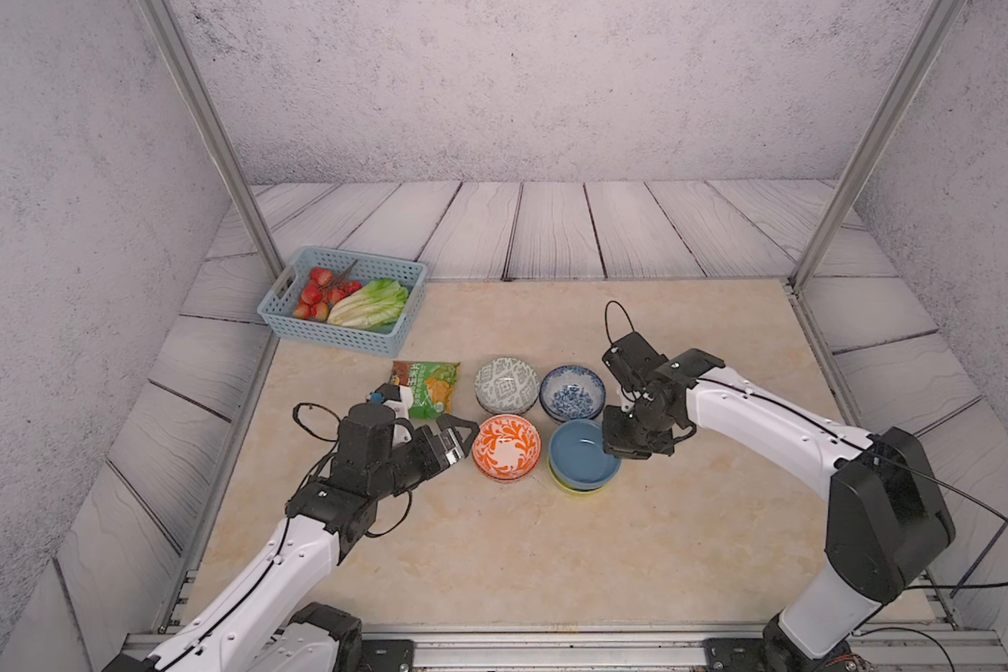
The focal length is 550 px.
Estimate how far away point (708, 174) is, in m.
1.070
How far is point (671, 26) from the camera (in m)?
0.867
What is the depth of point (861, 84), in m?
0.934
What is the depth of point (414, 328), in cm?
116.1
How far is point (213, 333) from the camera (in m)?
1.000
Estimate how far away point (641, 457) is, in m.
0.789
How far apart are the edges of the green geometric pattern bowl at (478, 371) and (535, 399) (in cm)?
11.5
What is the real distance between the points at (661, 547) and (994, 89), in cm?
81.9
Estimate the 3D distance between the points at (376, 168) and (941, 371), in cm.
103.4
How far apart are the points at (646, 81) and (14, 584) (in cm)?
109.8
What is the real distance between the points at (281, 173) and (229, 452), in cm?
54.0
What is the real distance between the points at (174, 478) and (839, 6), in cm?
128.7
